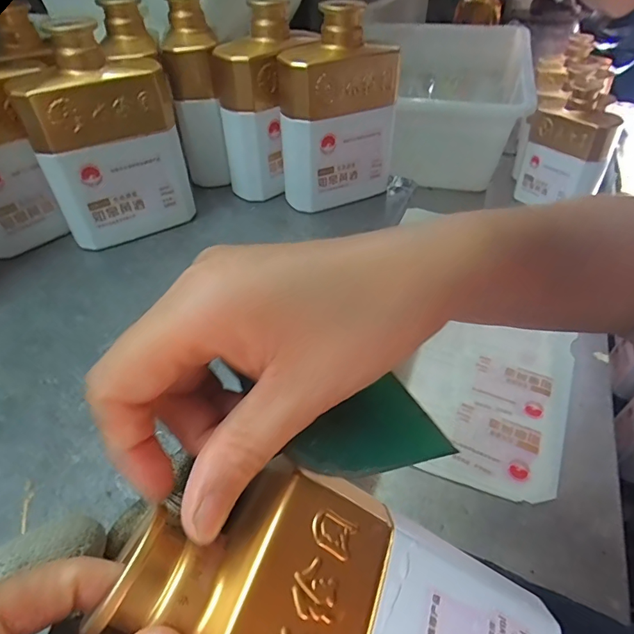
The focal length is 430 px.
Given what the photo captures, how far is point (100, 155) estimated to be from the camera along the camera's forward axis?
0.35 m

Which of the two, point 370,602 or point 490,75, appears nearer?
point 370,602

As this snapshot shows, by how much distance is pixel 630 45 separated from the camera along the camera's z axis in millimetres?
1411

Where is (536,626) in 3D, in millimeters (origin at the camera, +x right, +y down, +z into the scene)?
(86, 122, 167)

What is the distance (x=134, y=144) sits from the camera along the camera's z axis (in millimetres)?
363

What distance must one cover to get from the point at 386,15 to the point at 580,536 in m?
1.20

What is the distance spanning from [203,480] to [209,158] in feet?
1.34

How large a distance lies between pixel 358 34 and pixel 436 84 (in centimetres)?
91.8

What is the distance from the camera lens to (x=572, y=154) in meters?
0.58

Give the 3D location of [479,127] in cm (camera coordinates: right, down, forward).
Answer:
(23.3, -27.1, 62.0)

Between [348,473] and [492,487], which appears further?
[492,487]

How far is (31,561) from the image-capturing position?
0.439 feet

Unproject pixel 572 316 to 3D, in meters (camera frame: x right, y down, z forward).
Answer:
(0.140, 0.000, 0.235)

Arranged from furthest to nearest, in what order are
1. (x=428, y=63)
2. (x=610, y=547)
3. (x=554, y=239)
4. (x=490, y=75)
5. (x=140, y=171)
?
(x=428, y=63)
(x=490, y=75)
(x=140, y=171)
(x=610, y=547)
(x=554, y=239)

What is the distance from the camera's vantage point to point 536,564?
12.47 inches

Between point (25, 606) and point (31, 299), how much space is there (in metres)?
0.30

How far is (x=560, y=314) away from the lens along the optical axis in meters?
0.23

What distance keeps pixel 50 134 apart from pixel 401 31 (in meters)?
0.98

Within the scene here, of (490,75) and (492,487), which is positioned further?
(490,75)

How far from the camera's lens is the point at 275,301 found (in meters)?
0.13

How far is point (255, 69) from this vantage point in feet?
1.23

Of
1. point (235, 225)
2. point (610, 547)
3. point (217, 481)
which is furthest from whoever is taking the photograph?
point (235, 225)

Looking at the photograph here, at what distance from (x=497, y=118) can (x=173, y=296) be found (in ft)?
2.03
